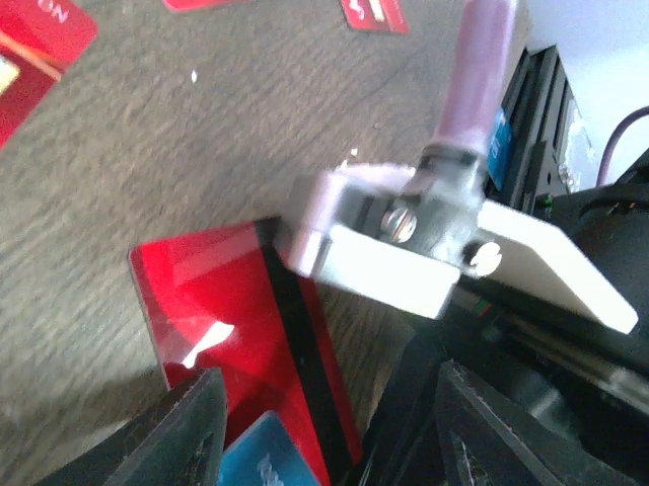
How big a vertical shift, in the gripper's frame, aims the gripper at the blue VIP card at (262, 458)?
Down: 16 millimeters
Left or right of the claw is the blue VIP card at (262, 458)?
Left
Camera-to-blue VIP card at (262, 458) range?
97 millimeters
